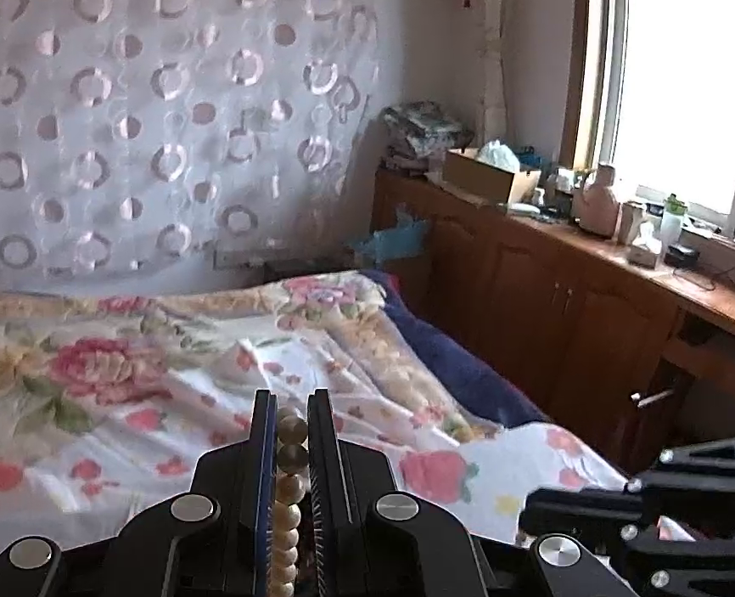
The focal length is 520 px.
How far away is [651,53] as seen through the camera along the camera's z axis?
1685mm

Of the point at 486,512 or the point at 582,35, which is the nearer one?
the point at 486,512

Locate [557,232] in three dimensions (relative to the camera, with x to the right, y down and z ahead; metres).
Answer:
(0.640, -0.213, 1.665)

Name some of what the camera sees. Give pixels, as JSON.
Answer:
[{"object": "long pearl necklace", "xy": [282, 590]}]

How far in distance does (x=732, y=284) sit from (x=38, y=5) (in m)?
2.532

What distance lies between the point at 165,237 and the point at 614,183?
170.3 cm

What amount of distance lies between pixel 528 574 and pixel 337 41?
2.243 metres

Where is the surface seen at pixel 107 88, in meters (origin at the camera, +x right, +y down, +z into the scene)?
(-0.932, -0.769, 1.627)

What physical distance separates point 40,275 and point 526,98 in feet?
7.056

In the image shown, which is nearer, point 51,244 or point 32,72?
point 32,72

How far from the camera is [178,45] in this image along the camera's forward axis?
170.1 centimetres

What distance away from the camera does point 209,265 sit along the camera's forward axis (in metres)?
2.133

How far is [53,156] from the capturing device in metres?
1.613

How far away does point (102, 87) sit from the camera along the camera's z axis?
1.614 metres

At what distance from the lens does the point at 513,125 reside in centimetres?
216.6

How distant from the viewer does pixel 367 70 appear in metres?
2.136

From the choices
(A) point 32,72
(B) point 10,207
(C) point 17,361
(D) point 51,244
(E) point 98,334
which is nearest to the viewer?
(C) point 17,361

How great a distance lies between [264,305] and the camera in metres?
1.386
